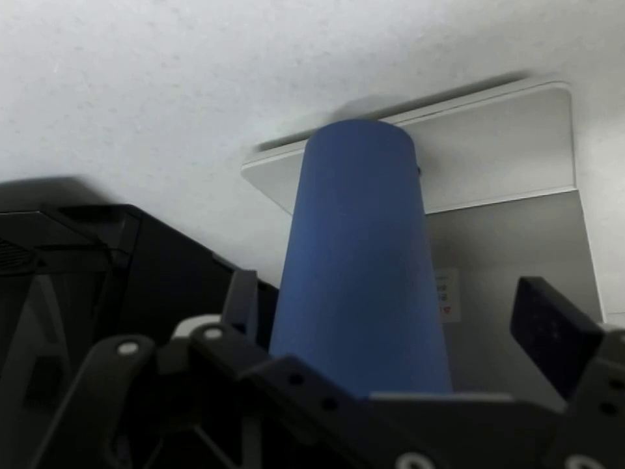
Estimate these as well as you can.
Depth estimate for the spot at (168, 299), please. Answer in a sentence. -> From the viewpoint of this photo, the spot at (168, 299) is 40.0 centimetres away.
